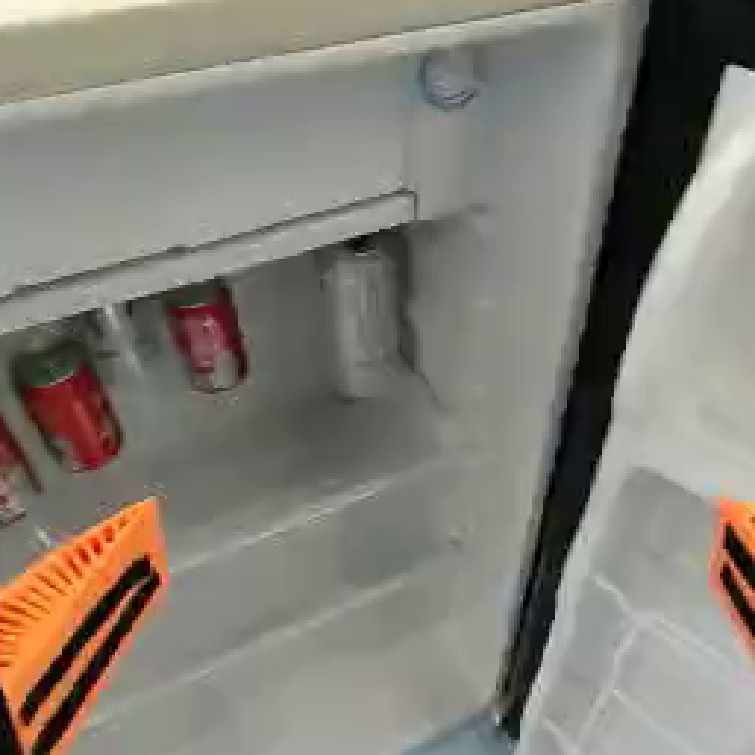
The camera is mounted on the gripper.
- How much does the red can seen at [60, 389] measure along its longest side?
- Roughly 105 millimeters.
